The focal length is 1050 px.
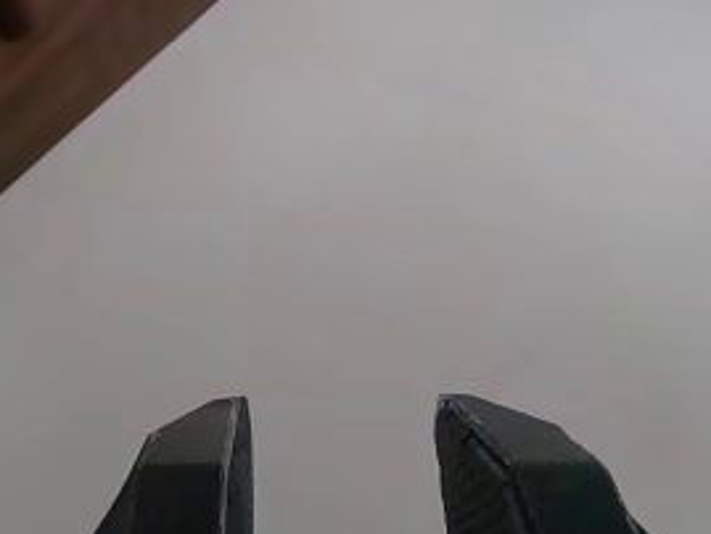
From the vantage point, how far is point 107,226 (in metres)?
0.186

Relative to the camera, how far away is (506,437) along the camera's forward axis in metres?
0.086

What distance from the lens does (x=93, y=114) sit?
208mm

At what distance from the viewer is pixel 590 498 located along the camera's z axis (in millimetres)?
76

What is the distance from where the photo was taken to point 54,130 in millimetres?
199

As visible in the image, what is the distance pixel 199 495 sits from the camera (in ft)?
0.246
